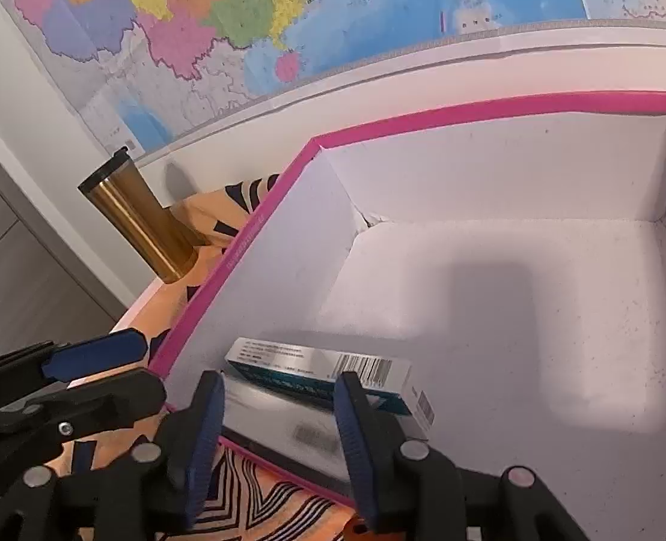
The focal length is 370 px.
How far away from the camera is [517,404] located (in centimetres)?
18.0

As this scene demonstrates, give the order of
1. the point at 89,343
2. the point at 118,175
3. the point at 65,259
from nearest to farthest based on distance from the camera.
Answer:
the point at 89,343
the point at 118,175
the point at 65,259

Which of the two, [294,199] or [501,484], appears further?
[294,199]

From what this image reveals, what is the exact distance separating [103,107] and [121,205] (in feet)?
0.790

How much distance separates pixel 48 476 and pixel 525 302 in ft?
0.836

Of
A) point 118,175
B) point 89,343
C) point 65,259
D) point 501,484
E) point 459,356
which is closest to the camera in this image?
point 501,484

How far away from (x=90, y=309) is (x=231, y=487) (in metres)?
1.332

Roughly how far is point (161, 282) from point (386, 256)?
0.355 m

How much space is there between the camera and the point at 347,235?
338 mm

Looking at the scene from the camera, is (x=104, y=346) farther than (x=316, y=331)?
No

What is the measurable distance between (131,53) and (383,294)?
17.27 inches

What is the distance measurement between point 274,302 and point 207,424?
181 mm

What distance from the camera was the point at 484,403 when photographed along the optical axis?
19.1cm

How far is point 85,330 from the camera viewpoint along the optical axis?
1.199 m

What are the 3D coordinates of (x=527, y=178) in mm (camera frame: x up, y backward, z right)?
(67, -238, 144)

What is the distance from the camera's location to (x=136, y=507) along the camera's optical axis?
0.052 metres

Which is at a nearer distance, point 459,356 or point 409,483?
point 409,483

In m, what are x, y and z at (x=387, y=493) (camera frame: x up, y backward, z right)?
(-0.047, -0.068, 0.013)

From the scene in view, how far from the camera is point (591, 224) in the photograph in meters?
0.231

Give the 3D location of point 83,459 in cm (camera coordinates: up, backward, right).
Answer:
(-20.1, -28.7, -25.7)

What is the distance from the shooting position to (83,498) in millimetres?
54

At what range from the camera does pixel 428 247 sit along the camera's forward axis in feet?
0.979

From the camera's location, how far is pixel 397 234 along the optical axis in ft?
1.071
